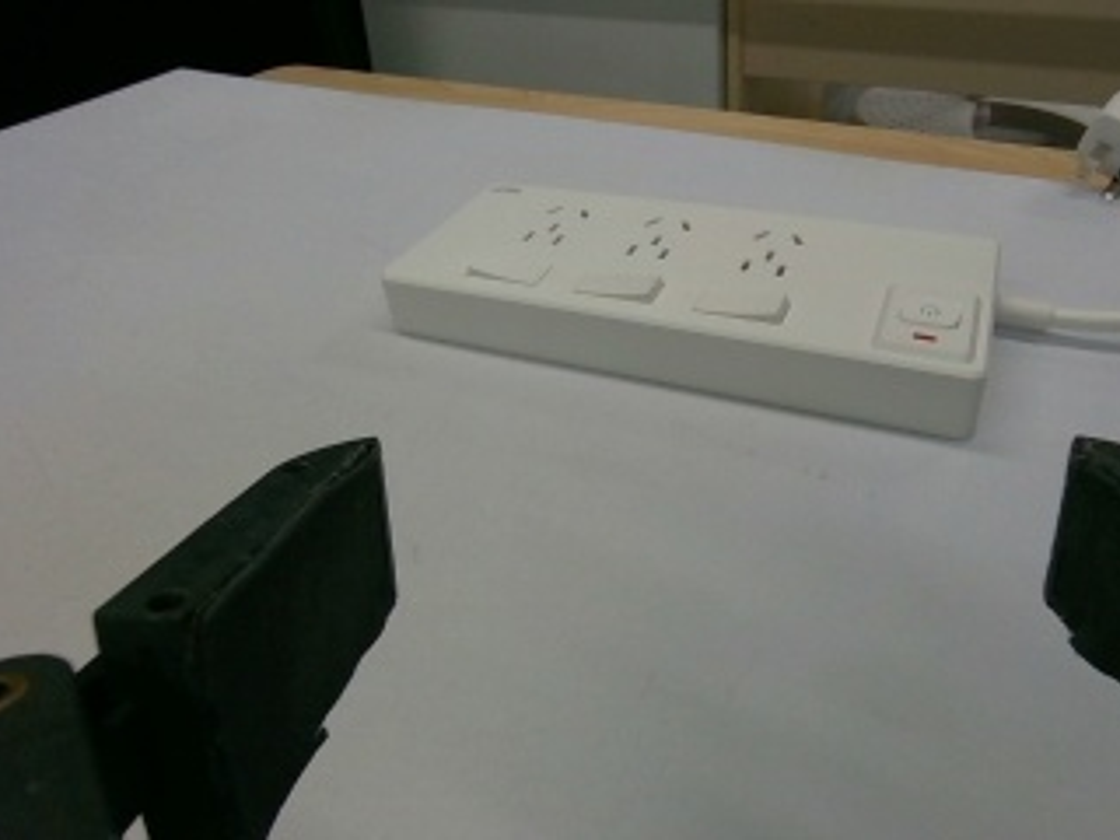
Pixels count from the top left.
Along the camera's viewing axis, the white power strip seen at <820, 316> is 24.3 centimeters out.
